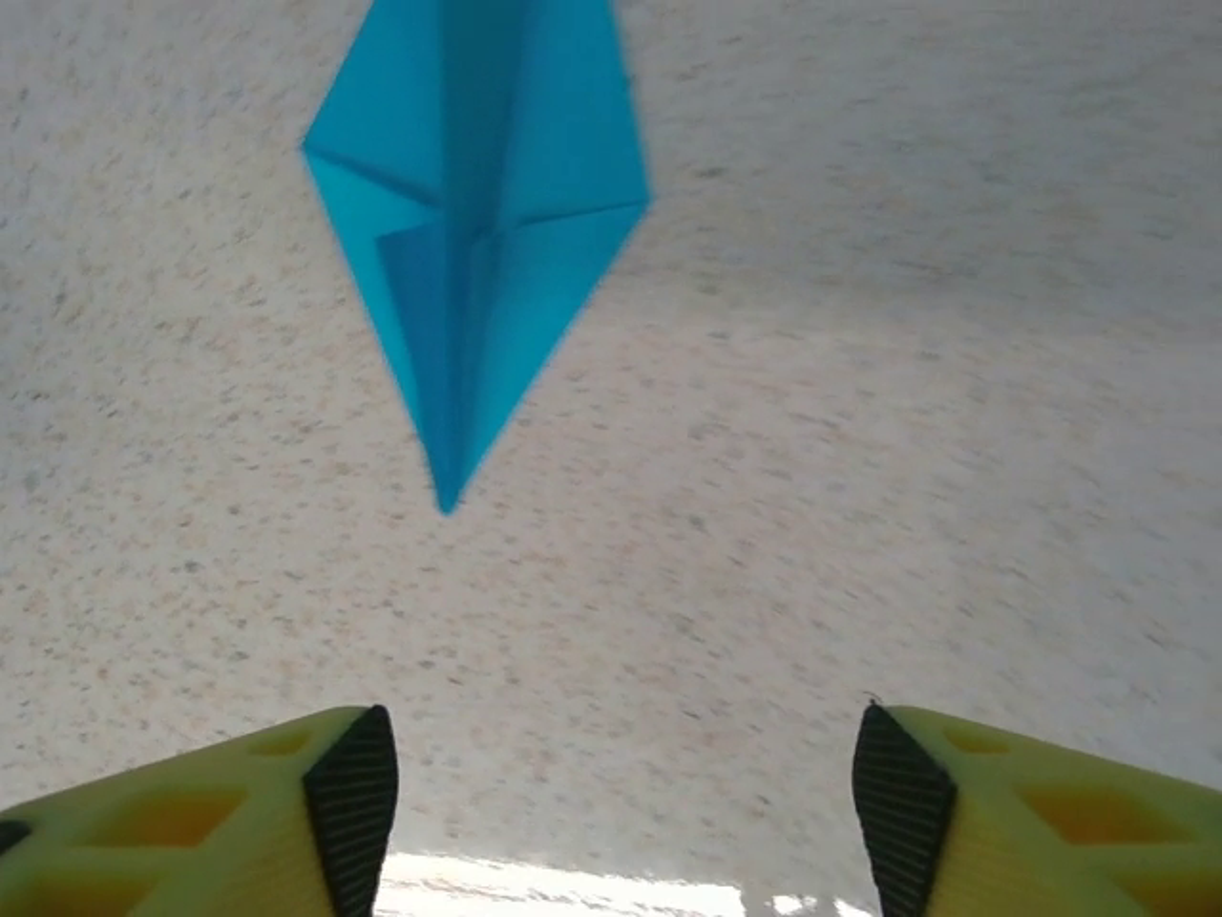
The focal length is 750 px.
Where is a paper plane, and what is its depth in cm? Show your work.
Pixel: (478, 230)
Edge pixels: (352, 270), (648, 202)
Span in the image = sqrt((648 - 352)^2 + (270 - 202)^2) = 304 px
True span ≈ 11.3 cm
Depth = focal length * true span / span in the image = 750 * 11.3 / 304 = 27.9 cm
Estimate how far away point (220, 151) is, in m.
0.288
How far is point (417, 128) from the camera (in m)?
0.274
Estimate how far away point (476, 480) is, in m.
0.274
